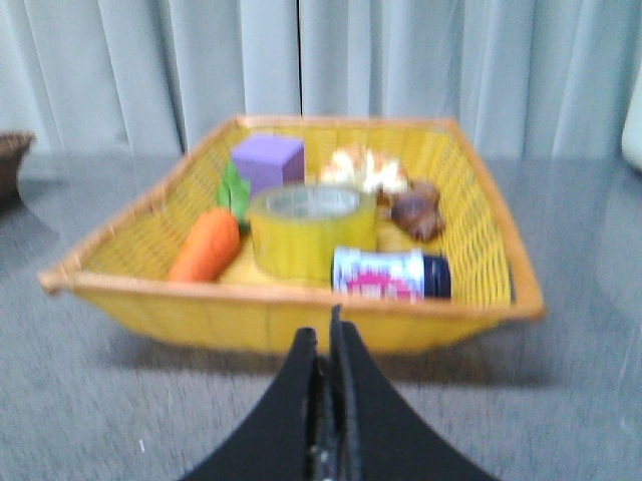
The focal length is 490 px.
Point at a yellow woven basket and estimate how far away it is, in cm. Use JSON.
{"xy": [248, 311], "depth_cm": 28.5}
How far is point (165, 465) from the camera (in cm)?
25.2
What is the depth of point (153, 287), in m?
0.28
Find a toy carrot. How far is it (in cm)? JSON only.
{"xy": [211, 248], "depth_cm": 40.4}
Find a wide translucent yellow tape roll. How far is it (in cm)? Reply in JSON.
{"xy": [299, 220], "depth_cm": 38.8}
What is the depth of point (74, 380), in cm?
31.1
